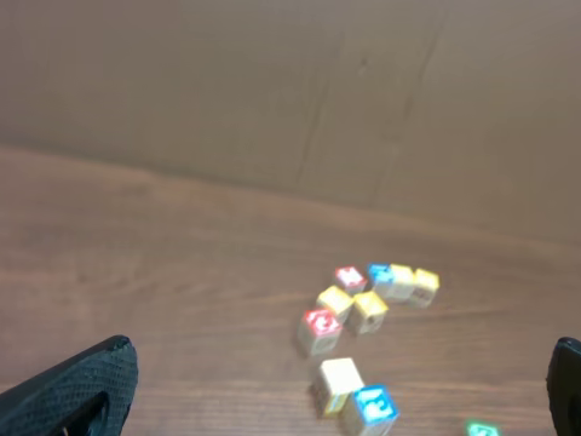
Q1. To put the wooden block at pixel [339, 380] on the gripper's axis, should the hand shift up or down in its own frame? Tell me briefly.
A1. The gripper should go down.

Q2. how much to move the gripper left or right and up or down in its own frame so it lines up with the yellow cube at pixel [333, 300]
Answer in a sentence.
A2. It's 0.4 cm to the left and 18.4 cm down in the gripper's frame.

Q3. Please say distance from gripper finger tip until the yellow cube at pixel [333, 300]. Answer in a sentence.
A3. Measured from the fingertips, the yellow cube at pixel [333, 300] is 31.7 cm away.

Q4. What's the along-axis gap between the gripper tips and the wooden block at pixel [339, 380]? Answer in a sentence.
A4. Counting only the direction the gripper points, the wooden block at pixel [339, 380] is ahead of the jaw tips by 16.1 cm.

